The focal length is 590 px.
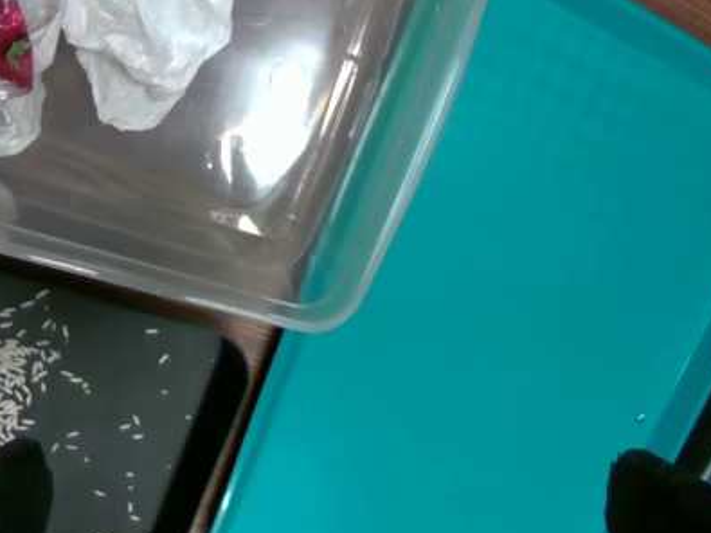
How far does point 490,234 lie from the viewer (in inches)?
13.66

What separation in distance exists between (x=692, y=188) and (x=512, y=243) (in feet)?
0.429

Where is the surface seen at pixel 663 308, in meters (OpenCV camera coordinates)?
(0.206, 0.028, 0.400)

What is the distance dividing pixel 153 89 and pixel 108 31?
0.029 m

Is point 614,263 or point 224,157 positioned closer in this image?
point 224,157

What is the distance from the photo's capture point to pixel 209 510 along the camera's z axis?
0.338 m

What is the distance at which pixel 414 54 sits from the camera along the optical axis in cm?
28.6

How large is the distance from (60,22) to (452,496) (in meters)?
0.349

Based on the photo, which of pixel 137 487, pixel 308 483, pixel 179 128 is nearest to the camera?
pixel 179 128

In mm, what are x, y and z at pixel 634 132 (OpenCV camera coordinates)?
(168, -81, 358)

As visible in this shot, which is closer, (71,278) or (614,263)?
(71,278)

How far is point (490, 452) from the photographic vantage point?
0.389 metres

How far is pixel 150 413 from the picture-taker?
0.314 meters

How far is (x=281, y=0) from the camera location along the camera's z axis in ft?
0.917

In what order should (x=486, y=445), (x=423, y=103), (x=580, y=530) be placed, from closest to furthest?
(x=423, y=103) < (x=486, y=445) < (x=580, y=530)

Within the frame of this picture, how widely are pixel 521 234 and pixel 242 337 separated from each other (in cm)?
17.4

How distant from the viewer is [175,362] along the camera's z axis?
0.311 meters

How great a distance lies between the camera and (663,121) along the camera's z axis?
36.2 cm

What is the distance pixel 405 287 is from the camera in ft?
1.112

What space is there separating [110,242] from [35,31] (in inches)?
3.95

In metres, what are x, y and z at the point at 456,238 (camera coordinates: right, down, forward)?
(0.058, -0.016, 0.341)

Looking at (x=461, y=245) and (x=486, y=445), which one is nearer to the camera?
(x=461, y=245)

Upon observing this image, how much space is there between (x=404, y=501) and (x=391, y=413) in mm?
66
